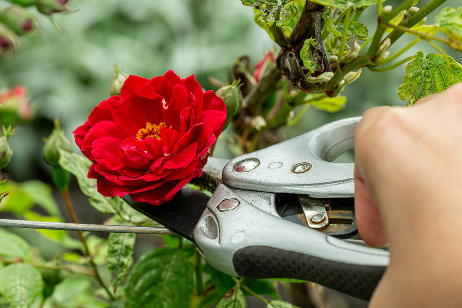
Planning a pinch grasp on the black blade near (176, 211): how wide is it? 2.3 centimetres
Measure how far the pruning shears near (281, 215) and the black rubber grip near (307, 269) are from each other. 5.0 centimetres
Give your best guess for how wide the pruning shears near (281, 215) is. 6.6 centimetres
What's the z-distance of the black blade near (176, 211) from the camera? 30.9 centimetres
